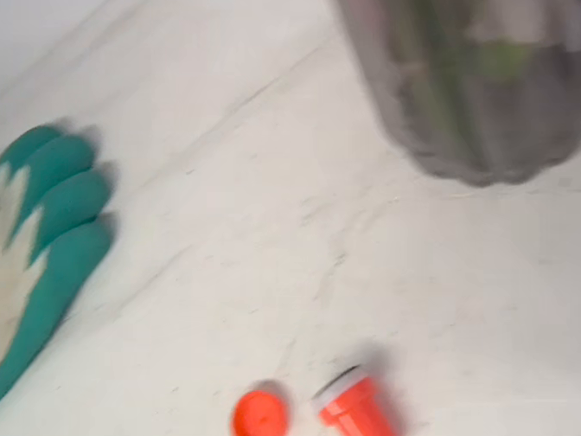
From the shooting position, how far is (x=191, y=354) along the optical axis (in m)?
0.293

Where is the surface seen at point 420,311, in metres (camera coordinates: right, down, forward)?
(0.057, 0.038, 0.241)

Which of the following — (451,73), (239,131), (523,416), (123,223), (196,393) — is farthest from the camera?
(123,223)

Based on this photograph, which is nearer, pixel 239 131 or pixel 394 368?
pixel 394 368

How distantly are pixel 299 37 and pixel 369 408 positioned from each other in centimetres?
18.4

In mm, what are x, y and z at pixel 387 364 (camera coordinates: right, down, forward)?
(43, 59, 241)

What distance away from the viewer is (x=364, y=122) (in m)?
0.283

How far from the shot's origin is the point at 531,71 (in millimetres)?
179

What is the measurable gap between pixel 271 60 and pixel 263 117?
29 millimetres

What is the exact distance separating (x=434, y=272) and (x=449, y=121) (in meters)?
0.066

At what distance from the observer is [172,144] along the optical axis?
340mm

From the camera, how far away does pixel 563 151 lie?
0.711 feet

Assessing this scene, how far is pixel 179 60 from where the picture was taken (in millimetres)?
356

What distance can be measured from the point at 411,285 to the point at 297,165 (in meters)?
0.085

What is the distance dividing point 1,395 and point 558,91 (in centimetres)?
32.5

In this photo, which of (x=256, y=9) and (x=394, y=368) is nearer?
(x=394, y=368)

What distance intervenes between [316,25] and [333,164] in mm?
74

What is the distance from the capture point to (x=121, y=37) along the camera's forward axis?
386mm

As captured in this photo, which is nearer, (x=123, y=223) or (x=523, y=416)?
(x=523, y=416)

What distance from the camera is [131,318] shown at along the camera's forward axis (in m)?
0.318

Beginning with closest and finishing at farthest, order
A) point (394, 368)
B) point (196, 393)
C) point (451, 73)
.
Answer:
point (451, 73) → point (394, 368) → point (196, 393)

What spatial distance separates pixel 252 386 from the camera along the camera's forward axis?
271mm

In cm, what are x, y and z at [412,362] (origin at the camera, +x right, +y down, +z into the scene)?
(5.3, 5.7, 23.6)
